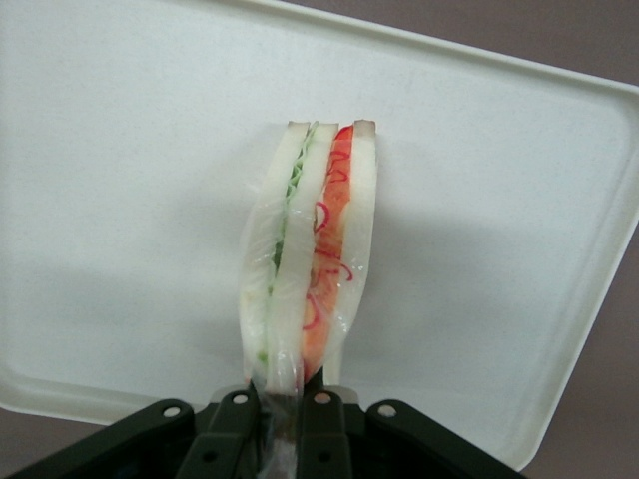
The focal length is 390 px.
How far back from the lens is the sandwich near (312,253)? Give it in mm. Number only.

150

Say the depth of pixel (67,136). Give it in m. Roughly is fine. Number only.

0.21

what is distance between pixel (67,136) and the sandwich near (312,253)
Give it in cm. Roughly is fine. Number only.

17

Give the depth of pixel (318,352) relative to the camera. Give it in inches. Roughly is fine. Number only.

5

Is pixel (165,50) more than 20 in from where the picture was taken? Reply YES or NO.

NO.

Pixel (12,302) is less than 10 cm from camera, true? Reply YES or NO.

NO.

